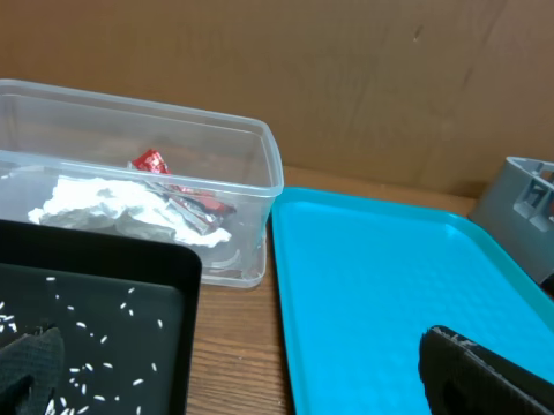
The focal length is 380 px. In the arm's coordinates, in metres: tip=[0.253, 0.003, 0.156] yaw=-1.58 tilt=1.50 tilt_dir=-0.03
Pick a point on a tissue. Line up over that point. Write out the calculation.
Tissue: pixel (121, 208)
Spot straight below the gripper: below the image
Gap right in the image: about -0.083 m
Gap up in the image: about 0.206 m
Image right, in the arm's axes = (cos(yaw), sin(yaw)) = (cos(-1.58), sin(-1.58)) = (-0.009, -1.000)
Image up, in the arm's axes = (-sin(yaw), cos(yaw)) = (1.000, -0.009)
Move = gap right * image right + gap up * image up = -0.083 * (-0.009, -1.000) + 0.206 * (1.000, -0.009) = (0.207, 0.081) m
Target = tip + move = (0.253, 0.003) + (0.207, 0.081) = (0.460, 0.084) m
Distance to move = sqrt(0.207^2 + 0.081^2) = 0.222 m
Already lined up (within 0.02 m)? 0.222 >= 0.02, so no
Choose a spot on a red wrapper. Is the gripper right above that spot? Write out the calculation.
Red wrapper: pixel (150, 163)
Spot straight below the gripper: below the image
Gap right in the image: about -0.084 m
Gap up in the image: about 0.327 m
Image right, in the arm's axes = (cos(yaw), sin(yaw)) = (cos(-1.58), sin(-1.58)) = (-0.009, -1.000)
Image up, in the arm's axes = (-sin(yaw), cos(yaw)) = (1.000, -0.009)
Move = gap right * image right + gap up * image up = -0.084 * (-0.009, -1.000) + 0.327 * (1.000, -0.009) = (0.328, 0.081) m
Target = tip + move = (0.253, 0.003) + (0.328, 0.081) = (0.581, 0.084) m
Distance to move = sqrt(0.328^2 + 0.081^2) = 0.338 m
Lined up (within 0.02 m)? 0.338 >= 0.02, so no
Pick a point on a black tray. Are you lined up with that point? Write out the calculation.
Black tray: pixel (46, 248)
Spot straight below the gripper: below the image
Gap right in the image: about -0.141 m
Gap up in the image: about 0.191 m
Image right, in the arm's axes = (cos(yaw), sin(yaw)) = (cos(-1.58), sin(-1.58)) = (-0.009, -1.000)
Image up, in the arm's axes = (-sin(yaw), cos(yaw)) = (1.000, -0.009)
Move = gap right * image right + gap up * image up = -0.141 * (-0.009, -1.000) + 0.191 * (1.000, -0.009) = (0.192, 0.139) m
Target = tip + move = (0.253, 0.003) + (0.192, 0.139) = (0.445, 0.142) m
Distance to move = sqrt(0.192^2 + 0.139^2) = 0.237 m
Lined up (within 0.02 m)? 0.237 >= 0.02, so no
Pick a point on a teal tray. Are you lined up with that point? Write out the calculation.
Teal tray: pixel (392, 288)
Spot straight below the gripper: below the image
Gap right in the image: about 0.193 m
Gap up in the image: about 0.231 m
Image right, in the arm's axes = (cos(yaw), sin(yaw)) = (cos(-1.58), sin(-1.58)) = (-0.009, -1.000)
Image up, in the arm's axes = (-sin(yaw), cos(yaw)) = (1.000, -0.009)
Move = gap right * image right + gap up * image up = 0.193 * (-0.009, -1.000) + 0.231 * (1.000, -0.009) = (0.229, -0.195) m
Target = tip + move = (0.253, 0.003) + (0.229, -0.195) = (0.482, -0.192) m
Distance to move = sqrt(0.229^2 + (-0.195)^2) = 0.301 m
Lined up (within 0.02 m)? 0.301 >= 0.02, so no
